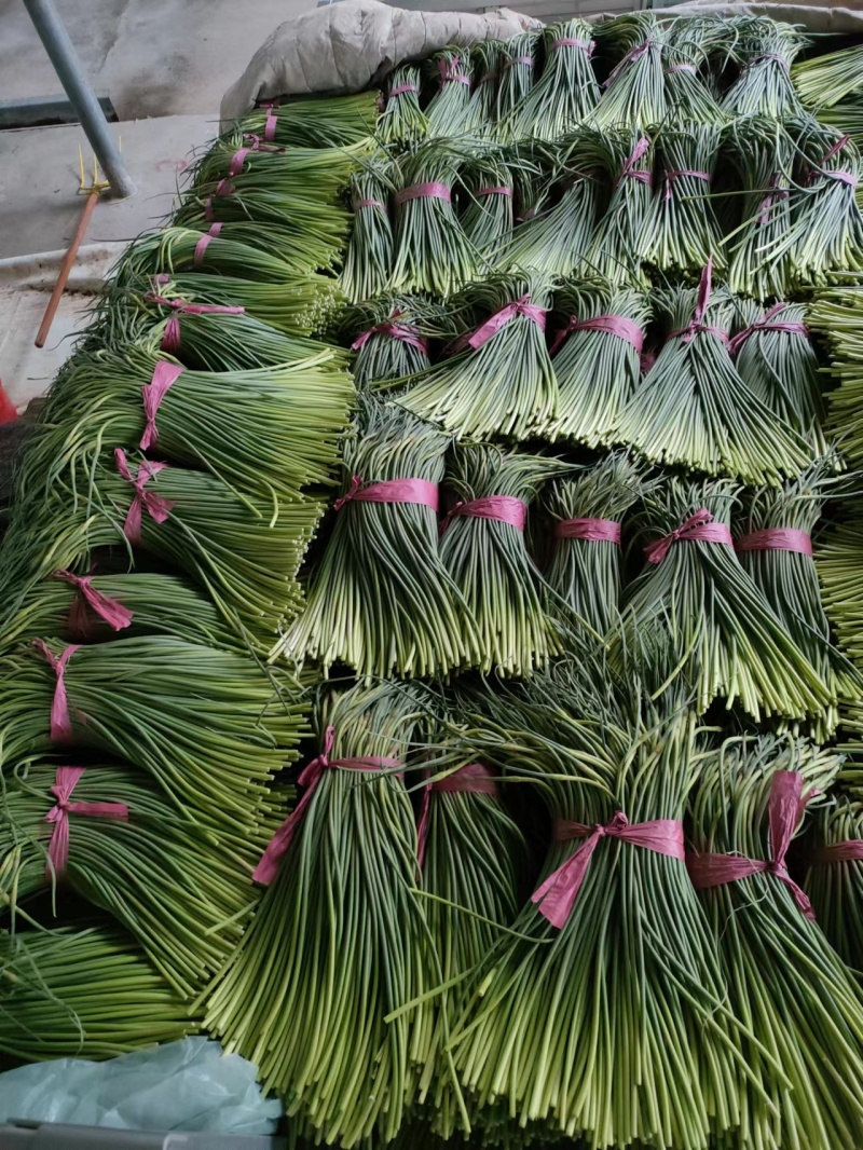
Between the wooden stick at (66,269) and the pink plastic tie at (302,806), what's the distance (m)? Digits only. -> 2.02
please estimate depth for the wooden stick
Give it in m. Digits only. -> 2.76
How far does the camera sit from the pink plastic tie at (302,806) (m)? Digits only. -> 1.16
